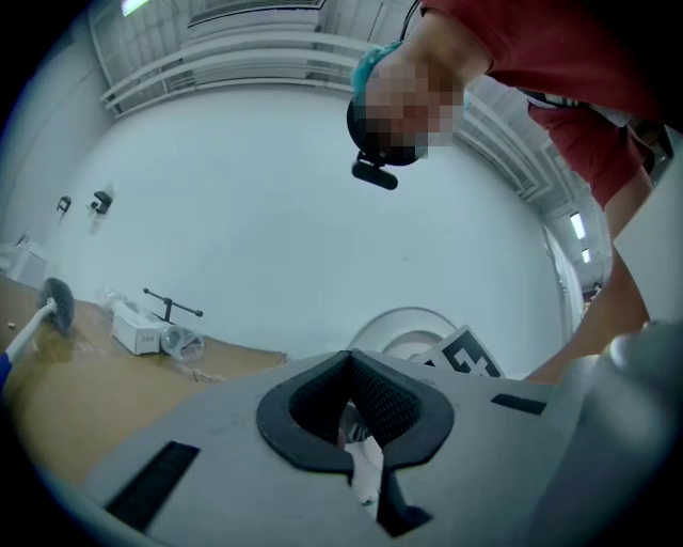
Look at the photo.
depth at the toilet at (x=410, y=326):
12.3 inches.
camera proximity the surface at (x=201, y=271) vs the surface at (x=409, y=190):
The surface at (x=201, y=271).
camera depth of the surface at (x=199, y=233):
18.2 inches.
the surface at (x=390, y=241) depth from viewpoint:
25.2 inches.
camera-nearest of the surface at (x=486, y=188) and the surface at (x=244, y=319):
The surface at (x=244, y=319).
